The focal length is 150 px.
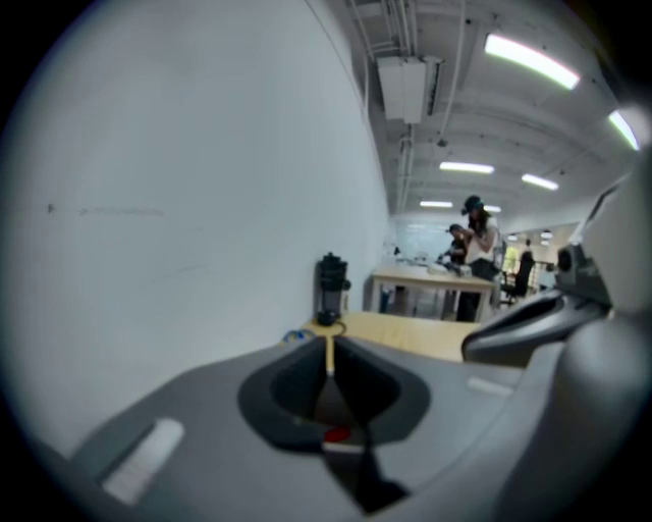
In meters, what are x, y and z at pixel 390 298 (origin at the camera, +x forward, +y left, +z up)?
(2.252, -0.998, -0.591)

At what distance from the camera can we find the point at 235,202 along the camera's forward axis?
208 mm

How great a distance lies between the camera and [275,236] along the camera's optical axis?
29.6cm

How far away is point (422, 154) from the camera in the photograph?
251.9 centimetres

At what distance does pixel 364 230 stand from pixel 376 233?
2.769ft

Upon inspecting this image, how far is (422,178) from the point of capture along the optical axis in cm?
334.0

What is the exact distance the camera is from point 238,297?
0.737 ft

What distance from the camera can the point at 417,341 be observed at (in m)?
0.32

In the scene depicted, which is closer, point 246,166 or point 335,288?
point 246,166

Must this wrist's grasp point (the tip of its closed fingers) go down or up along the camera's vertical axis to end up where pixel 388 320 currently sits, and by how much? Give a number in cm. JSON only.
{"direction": "down", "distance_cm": 13.2}

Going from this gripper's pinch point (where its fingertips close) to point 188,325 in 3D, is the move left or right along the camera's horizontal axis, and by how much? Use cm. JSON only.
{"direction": "left", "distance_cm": 18.3}

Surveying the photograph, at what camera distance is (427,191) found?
3869mm

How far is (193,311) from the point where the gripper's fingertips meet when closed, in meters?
0.18

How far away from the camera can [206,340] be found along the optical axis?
0.17 m

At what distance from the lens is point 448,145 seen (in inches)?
79.65

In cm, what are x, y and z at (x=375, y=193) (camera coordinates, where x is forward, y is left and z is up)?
(169.0, -57.9, 79.3)

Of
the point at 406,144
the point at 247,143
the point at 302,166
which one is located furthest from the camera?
the point at 406,144

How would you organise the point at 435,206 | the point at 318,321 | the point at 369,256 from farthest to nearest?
the point at 435,206
the point at 369,256
the point at 318,321

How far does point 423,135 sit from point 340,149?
2.82 meters

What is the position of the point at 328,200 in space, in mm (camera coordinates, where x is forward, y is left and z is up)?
(515, -8, 209)

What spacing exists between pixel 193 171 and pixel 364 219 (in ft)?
3.55

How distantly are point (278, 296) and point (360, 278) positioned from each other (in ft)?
2.73

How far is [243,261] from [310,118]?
44.7cm

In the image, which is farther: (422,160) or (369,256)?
(422,160)

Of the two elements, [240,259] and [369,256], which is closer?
[240,259]

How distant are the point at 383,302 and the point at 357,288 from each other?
134.2 centimetres

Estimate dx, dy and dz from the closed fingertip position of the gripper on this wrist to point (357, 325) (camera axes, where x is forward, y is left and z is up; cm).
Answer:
(30.2, -7.9, -13.3)
